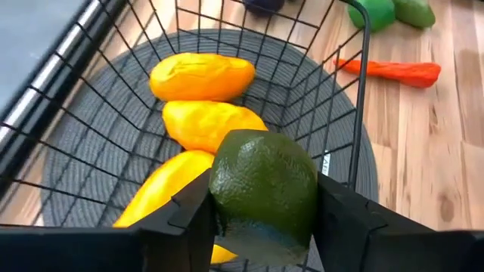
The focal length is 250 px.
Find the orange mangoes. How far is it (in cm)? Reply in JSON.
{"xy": [202, 75], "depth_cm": 25.4}
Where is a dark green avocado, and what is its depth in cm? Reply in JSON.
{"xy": [263, 192], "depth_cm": 8.0}
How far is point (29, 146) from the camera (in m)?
0.251
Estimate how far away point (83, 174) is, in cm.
25.1
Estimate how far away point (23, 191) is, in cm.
24.0
